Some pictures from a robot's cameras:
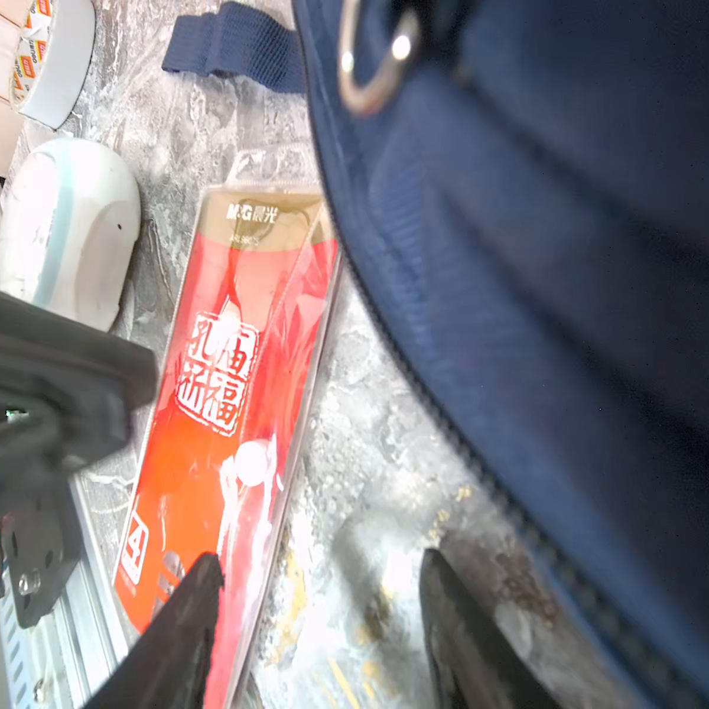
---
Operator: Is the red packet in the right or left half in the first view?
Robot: Left
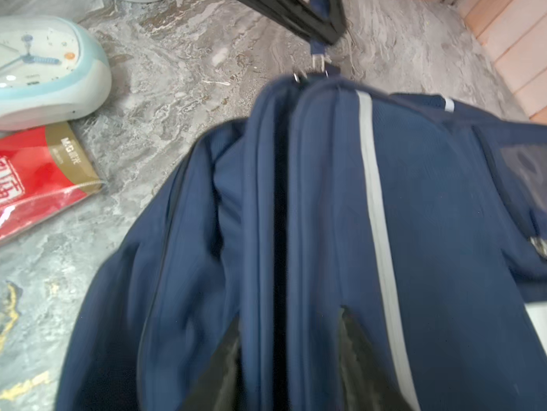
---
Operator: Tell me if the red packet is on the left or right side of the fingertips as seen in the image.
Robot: Left
